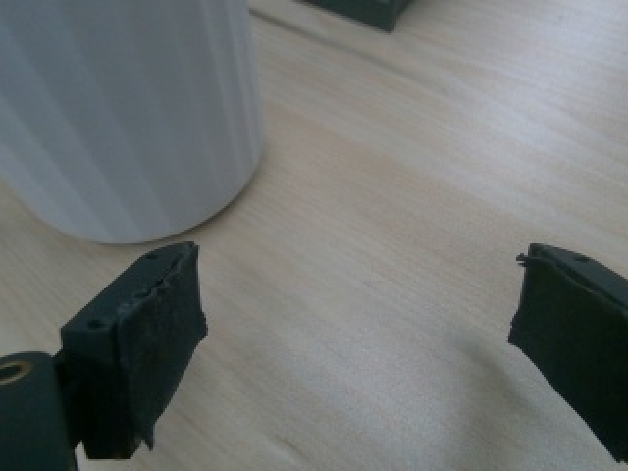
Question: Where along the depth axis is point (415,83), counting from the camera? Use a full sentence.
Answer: Measured from the camera, point (415,83) is 7.0 inches away.

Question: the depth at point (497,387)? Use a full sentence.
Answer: From the lens, point (497,387) is about 4.2 inches away.

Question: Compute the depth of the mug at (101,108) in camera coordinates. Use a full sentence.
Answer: The mug at (101,108) has a depth from the camera of 3.5 inches.

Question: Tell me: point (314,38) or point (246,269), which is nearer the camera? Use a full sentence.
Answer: In this photo, of point (314,38) and point (246,269), the one closer to the camera is point (246,269).

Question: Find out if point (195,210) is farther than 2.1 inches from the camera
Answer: yes

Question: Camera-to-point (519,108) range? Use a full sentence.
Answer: The distance between the camera and point (519,108) comes out to 6.6 inches.

